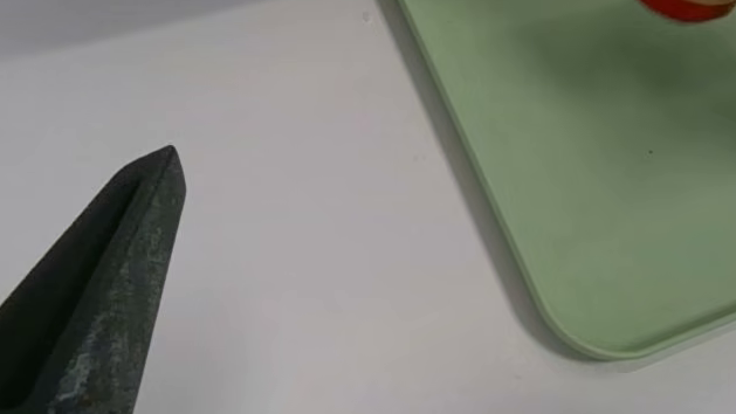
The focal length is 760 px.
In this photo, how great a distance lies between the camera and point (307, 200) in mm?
330

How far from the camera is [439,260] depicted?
0.32 m

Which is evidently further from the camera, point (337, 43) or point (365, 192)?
point (337, 43)

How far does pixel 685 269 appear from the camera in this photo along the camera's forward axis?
0.33 metres

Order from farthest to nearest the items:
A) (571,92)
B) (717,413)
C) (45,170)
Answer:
(571,92) > (45,170) > (717,413)

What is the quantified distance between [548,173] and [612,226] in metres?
0.04

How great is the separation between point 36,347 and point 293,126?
0.27 metres

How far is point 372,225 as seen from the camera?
12.87 inches

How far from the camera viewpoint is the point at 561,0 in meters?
0.38

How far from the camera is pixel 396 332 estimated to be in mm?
308

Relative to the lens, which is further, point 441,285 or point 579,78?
point 579,78

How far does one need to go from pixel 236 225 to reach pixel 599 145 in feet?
0.56

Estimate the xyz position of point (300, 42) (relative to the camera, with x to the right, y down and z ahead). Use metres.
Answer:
(-0.032, -0.079, 0.364)

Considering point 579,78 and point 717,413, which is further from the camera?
point 579,78

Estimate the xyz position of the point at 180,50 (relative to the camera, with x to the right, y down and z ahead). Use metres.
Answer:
(-0.087, -0.073, 0.356)

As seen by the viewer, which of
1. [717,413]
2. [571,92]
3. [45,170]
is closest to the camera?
[717,413]

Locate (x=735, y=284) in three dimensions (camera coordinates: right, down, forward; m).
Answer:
(0.163, 0.035, 0.325)

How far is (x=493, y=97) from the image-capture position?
356 millimetres

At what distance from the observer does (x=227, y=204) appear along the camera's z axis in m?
0.33

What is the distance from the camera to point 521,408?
0.30 metres

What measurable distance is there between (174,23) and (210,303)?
0.459 feet

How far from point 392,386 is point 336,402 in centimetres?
2.3

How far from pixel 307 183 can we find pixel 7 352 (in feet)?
0.82
